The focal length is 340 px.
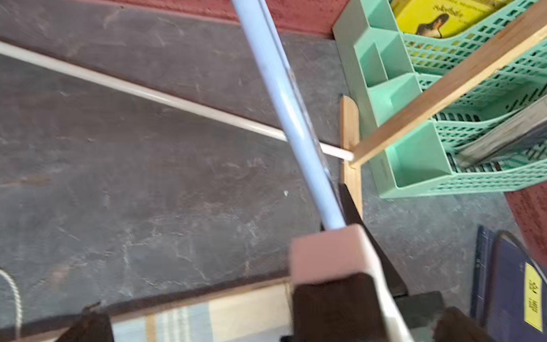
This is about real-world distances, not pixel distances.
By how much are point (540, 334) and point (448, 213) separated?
201 millimetres

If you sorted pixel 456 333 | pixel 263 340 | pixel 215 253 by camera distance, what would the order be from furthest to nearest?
pixel 215 253
pixel 263 340
pixel 456 333

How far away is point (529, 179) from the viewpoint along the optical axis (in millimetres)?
589

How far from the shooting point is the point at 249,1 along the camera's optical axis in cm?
13.8

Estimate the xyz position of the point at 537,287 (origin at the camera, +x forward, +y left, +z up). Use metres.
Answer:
(0.567, -0.427, -0.173)

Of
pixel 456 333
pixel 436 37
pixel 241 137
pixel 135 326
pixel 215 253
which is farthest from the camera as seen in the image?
pixel 436 37

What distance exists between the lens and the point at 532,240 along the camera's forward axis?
662 mm

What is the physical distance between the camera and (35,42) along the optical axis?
415 mm

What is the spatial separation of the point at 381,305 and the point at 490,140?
55.4 centimetres

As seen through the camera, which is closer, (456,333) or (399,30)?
(456,333)

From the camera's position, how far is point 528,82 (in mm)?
606

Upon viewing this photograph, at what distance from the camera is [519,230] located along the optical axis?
620 mm

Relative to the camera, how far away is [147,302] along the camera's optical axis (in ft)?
1.210

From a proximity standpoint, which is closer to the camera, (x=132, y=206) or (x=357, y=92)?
(x=132, y=206)

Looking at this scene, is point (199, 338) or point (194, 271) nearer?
point (199, 338)

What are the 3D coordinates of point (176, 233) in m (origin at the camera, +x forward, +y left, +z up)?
(0.402, 0.114, -0.066)

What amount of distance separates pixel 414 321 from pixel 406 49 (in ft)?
1.559

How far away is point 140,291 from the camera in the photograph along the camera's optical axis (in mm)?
370

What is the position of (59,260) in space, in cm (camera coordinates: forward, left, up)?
(35.1, 21.8, -8.3)

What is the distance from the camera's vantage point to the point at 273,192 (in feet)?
1.530

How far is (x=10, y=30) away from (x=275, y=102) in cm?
44.2

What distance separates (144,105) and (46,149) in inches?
4.76

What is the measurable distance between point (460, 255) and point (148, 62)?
549 mm
